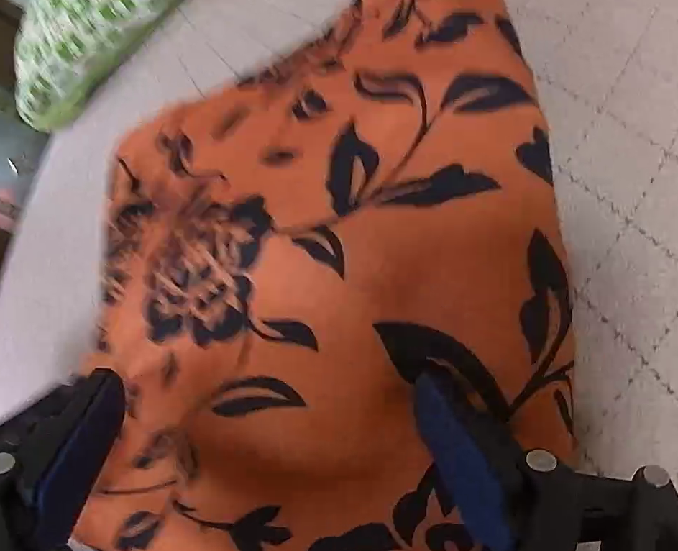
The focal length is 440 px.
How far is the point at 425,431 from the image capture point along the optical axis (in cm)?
10.8

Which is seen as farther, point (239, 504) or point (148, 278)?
point (148, 278)

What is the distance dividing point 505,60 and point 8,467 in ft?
0.57

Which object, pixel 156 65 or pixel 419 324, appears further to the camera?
pixel 156 65

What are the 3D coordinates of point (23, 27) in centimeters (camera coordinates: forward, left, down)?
(45.9, 45.5, -37.0)

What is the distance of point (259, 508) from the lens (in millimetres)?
128

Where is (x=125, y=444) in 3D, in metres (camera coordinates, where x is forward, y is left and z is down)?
(0.176, 0.094, 0.079)

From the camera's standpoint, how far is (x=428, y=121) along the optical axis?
13.6 cm

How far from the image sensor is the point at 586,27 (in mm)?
158

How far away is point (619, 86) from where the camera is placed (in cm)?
14.5

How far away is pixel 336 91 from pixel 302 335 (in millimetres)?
99

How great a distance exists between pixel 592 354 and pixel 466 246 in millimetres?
62

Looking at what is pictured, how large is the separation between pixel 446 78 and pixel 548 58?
0.07 meters

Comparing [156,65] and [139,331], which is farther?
[156,65]

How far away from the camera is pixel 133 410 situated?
180 mm

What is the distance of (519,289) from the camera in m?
0.11

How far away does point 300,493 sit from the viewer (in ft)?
0.41

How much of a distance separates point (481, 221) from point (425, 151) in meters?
0.03

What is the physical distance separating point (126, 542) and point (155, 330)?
0.10 m

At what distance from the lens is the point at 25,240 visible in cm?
54.7

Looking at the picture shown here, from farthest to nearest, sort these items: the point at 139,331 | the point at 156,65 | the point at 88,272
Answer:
1. the point at 156,65
2. the point at 88,272
3. the point at 139,331

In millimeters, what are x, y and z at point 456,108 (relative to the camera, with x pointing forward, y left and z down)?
(132, -39, -52)

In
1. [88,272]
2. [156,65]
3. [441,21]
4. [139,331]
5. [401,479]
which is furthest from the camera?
[156,65]
